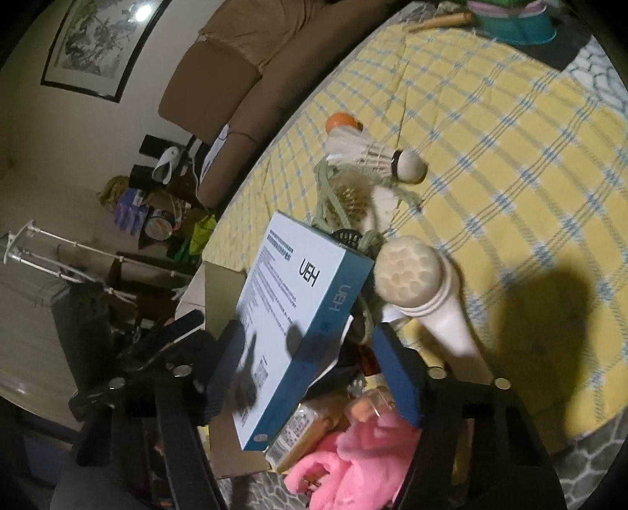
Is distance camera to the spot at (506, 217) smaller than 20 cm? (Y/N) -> Y
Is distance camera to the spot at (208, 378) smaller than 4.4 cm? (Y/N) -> N
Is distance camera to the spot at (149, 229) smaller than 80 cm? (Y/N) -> N
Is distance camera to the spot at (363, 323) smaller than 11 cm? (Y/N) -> N
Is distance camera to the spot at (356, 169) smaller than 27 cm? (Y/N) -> Y
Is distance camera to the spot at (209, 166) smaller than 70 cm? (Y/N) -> N
